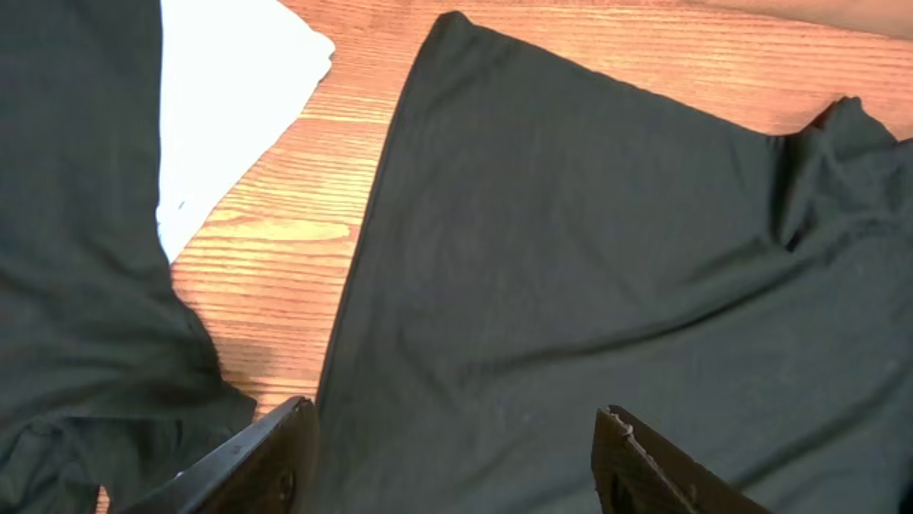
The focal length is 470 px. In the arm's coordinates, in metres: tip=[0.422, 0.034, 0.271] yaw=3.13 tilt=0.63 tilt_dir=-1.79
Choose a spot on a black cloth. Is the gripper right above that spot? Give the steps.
Black cloth: pixel (635, 256)
Spot straight below the gripper: (404, 355)
Error right in the image ≈ 0.197 m
Error up in the image ≈ 0.085 m
Image right, in the arm's axes = (cos(yaw), sin(yaw)) = (cos(3.13), sin(3.13)) = (-1.000, 0.012)
Image up, in the arm's axes = (-sin(yaw), cos(yaw)) = (-0.012, -1.000)
Move = error right × image right + error up × image up = 0.197 × (-1.000, 0.012) + 0.085 × (-0.012, -1.000) = (-0.198, -0.083) m
Target = tip + move = (0.422, 0.034) + (-0.198, -0.083) = (0.224, -0.049) m
Length of the move = √((-0.198)² + (-0.083)²) = 0.215 m
Lined up (within 0.02 m)? 0.215 ≥ 0.02, so no
